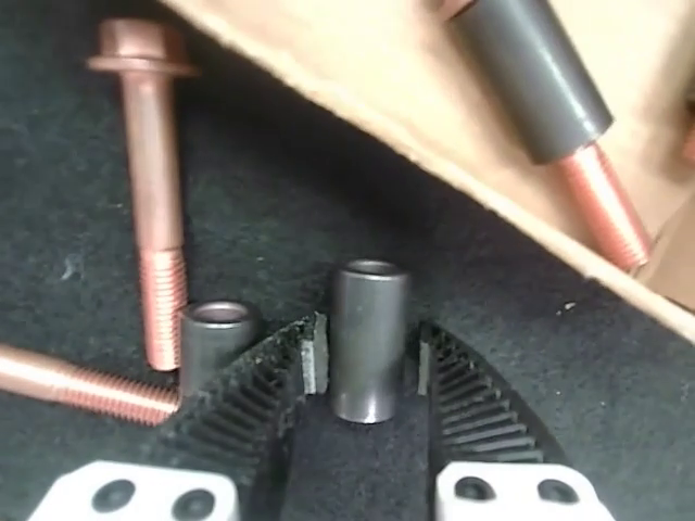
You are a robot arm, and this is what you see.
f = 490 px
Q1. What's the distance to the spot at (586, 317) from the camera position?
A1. 12.2 cm

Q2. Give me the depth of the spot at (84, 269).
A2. 12.2 cm

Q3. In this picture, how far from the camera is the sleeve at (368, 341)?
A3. 11.4 cm

